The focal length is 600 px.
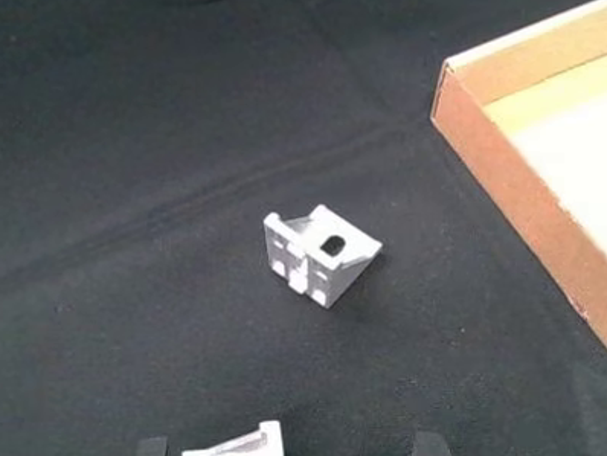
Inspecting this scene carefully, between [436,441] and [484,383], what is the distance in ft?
0.331

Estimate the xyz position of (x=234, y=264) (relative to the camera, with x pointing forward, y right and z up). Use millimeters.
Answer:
(276, -32, -17)

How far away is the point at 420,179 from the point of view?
0.988ft

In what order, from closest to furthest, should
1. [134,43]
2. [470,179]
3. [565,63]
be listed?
[470,179]
[565,63]
[134,43]

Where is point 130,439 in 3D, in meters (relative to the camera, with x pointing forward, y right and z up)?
(0.234, -0.070, -0.086)

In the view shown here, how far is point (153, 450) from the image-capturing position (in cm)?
14.7

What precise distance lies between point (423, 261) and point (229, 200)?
0.096m

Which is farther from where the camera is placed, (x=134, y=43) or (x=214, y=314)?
(x=134, y=43)

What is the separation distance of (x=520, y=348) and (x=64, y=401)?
19.2 cm

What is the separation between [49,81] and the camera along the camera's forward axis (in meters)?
0.335

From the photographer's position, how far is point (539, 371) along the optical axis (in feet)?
0.827

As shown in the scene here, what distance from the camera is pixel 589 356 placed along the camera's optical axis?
0.256 meters

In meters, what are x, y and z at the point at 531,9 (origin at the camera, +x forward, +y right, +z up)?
(0.365, 0.131, 0.126)

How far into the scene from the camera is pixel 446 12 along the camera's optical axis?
0.363 metres

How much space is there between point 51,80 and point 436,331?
0.823 feet

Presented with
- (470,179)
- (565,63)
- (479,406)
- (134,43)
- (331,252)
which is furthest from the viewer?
(134,43)

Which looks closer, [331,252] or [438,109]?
[331,252]

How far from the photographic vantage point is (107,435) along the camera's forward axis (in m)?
0.235

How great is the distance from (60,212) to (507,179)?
0.212 m

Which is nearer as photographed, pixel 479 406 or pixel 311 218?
pixel 479 406

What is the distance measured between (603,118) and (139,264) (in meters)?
0.243

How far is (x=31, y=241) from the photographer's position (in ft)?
0.923

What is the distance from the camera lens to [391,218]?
0.950 ft
